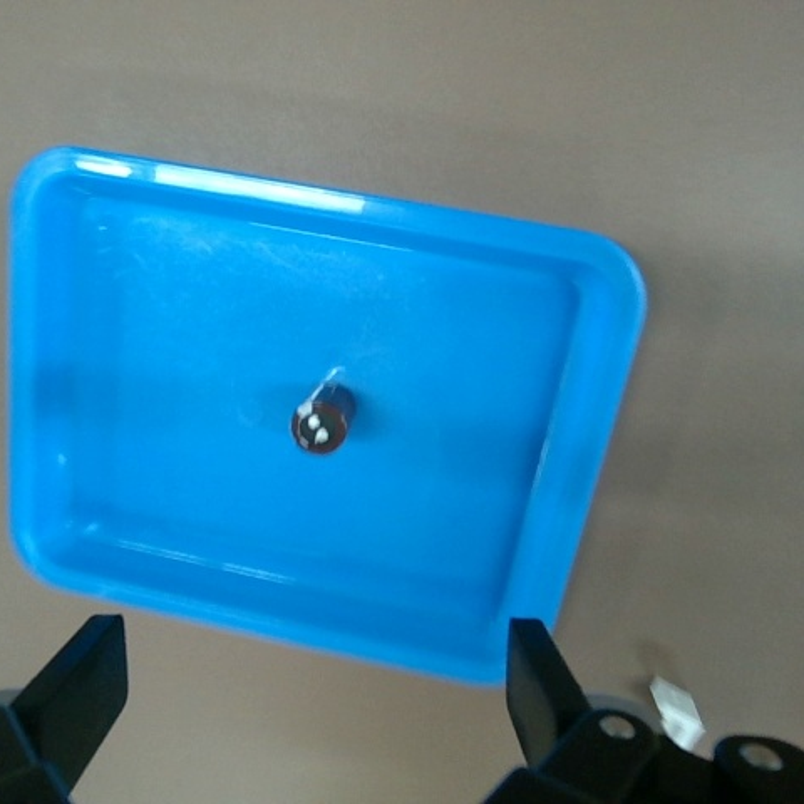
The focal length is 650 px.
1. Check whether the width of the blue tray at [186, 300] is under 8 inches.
no
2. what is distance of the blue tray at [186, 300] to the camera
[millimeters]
375 millimeters
